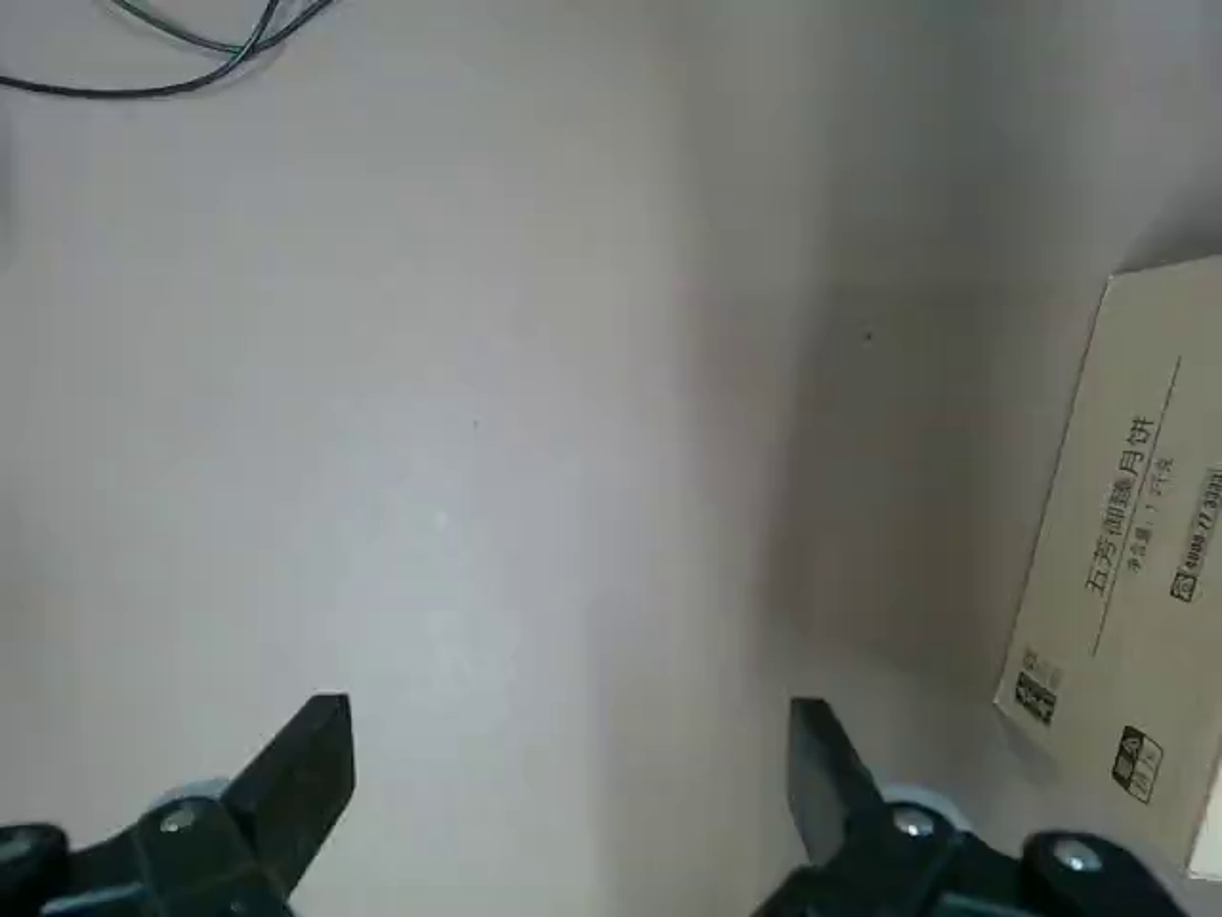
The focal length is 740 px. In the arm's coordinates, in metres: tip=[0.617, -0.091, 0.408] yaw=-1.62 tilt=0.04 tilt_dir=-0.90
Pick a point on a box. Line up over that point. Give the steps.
Box: at (1114, 660)
Spot straight below the gripper: (596, 482)
Gap right in the picture ~ 0.322 m
Gap up in the picture ~ -0.101 m
Picture right, in the arm's axes = (cos(yaw), sin(yaw)) = (cos(-1.62), sin(-1.62)) = (-0.049, -0.999)
Picture up, in the arm's axes = (-sin(yaw), cos(yaw)) = (0.999, -0.049)
Move = gap right * picture right + gap up * picture up = 0.322 * (-0.049, -0.999) + (-0.101) * (0.999, -0.049) = (-0.117, -0.317) m
Target = tip + move = (0.617, -0.091) + (-0.117, -0.317) = (0.500, -0.408) m
Length of the move = sqrt((-0.117)**2 + (-0.317)**2) = 0.338 m
Already lined up (within 0.02 m)? 0.338 >= 0.02, so no
